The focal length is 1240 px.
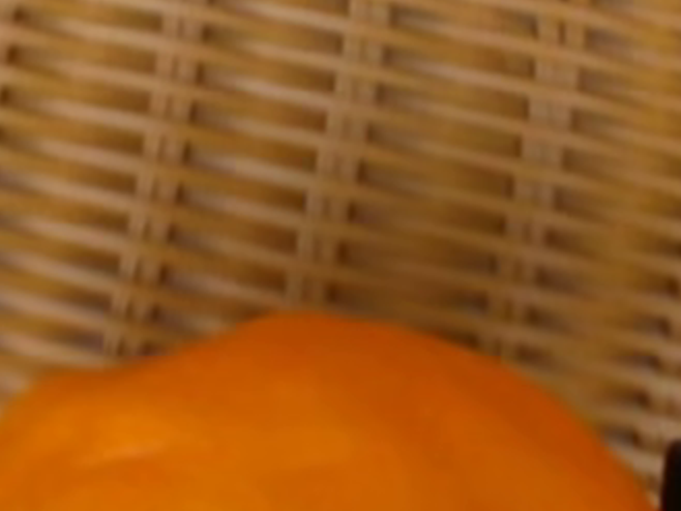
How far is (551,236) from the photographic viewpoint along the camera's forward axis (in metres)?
0.171

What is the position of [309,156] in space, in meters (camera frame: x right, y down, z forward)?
(-0.004, -0.013, 0.165)

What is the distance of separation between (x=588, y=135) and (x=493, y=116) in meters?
0.013

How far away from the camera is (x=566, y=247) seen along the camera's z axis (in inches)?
6.77

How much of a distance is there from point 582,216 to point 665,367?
0.024m

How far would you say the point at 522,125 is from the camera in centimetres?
16.8

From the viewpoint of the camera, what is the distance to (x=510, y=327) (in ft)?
0.565

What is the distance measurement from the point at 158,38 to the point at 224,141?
0.016 meters

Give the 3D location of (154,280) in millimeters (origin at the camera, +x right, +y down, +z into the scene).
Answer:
(-25, 3, 165)

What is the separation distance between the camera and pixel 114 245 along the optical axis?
16.3 cm

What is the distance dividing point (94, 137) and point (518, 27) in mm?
58

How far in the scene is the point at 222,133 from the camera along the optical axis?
16.3cm

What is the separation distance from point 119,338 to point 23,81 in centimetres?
3.6

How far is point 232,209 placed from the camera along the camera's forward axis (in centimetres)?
16.5

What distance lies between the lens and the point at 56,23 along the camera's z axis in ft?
0.516

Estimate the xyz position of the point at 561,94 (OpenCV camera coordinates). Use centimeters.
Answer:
(2.9, -2.1, 16.8)

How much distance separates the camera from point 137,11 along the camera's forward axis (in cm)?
15.9
